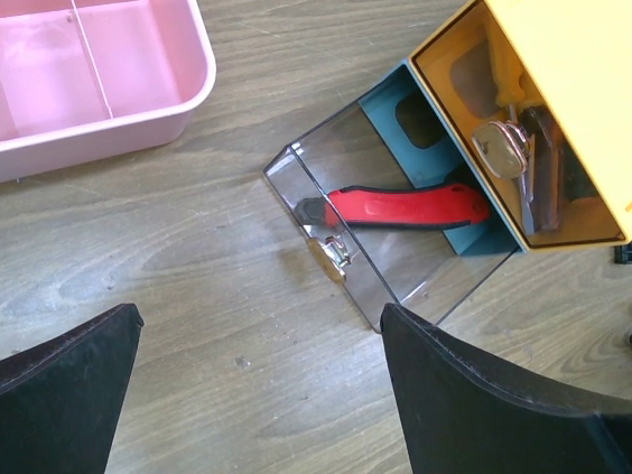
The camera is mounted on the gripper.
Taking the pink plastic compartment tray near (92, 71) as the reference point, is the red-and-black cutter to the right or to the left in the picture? Right.
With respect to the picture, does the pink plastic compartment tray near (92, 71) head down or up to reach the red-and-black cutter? Down.
